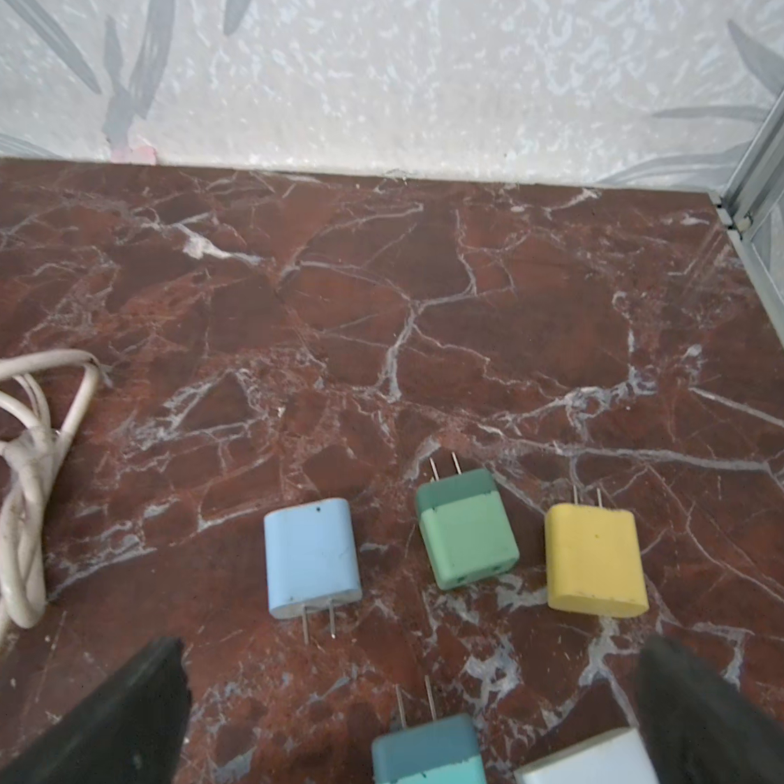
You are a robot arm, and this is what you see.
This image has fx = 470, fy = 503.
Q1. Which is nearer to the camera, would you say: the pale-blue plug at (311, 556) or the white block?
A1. the white block

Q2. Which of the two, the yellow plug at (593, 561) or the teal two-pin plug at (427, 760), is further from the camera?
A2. the yellow plug

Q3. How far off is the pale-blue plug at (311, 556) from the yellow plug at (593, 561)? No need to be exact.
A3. 13 centimetres

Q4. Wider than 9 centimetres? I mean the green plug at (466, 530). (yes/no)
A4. no

